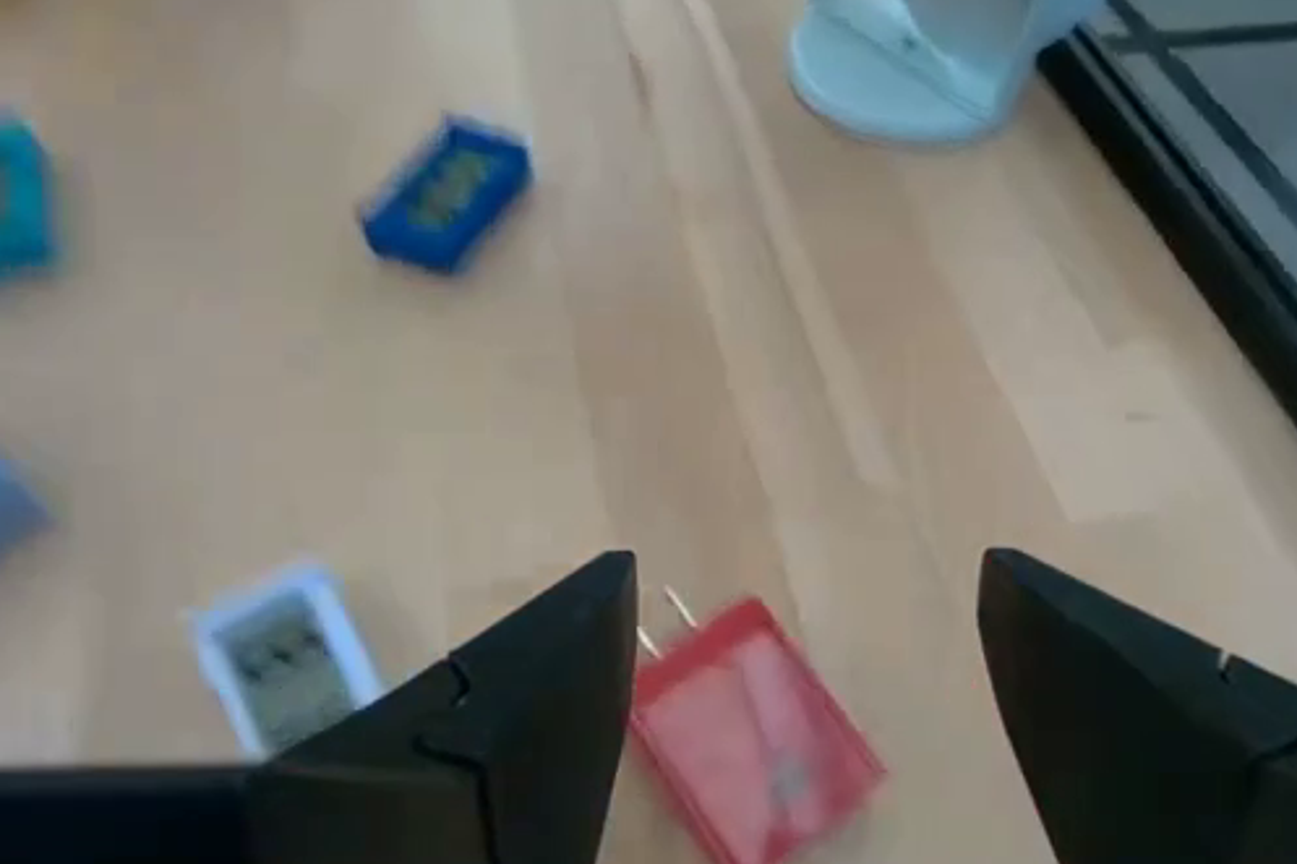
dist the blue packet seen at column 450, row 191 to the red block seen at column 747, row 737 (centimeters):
22.0
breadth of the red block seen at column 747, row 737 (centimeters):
4.4
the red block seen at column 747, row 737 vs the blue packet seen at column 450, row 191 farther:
blue packet
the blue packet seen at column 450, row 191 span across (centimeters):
4.0
